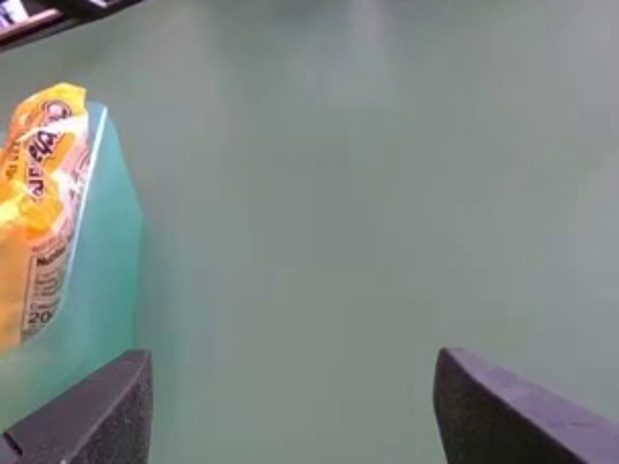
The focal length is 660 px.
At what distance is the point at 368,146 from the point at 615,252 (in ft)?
0.473

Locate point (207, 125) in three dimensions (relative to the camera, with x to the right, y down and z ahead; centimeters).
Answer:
(-6.8, -6.9, 43.6)

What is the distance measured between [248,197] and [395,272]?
10.8 centimetres

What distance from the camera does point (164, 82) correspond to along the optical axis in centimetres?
51.7

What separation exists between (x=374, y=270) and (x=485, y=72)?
16.8 centimetres

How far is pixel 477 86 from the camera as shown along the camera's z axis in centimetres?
38.1

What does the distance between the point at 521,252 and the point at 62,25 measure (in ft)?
2.006

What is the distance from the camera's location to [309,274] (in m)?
0.290

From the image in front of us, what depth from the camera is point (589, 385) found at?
21.2 cm

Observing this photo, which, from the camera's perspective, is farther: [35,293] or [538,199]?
[538,199]

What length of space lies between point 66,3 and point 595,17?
0.498m

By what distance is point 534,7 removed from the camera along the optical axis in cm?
44.0

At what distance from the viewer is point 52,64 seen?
0.633 meters

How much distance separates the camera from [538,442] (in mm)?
77

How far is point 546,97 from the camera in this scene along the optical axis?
0.353m

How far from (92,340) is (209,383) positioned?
5.0 cm

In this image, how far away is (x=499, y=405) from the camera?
0.280 ft

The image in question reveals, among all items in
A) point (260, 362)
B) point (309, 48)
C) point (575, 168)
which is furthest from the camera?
point (309, 48)

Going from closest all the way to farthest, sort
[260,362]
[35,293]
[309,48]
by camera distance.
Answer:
[35,293], [260,362], [309,48]

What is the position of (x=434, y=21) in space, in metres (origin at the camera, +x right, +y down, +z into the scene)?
(0.083, -0.142, 0.467)

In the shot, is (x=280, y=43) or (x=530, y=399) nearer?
(x=530, y=399)

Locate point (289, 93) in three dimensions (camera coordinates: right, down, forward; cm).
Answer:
(-1.4, -9.0, 44.0)

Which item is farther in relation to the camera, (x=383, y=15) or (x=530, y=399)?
(x=383, y=15)
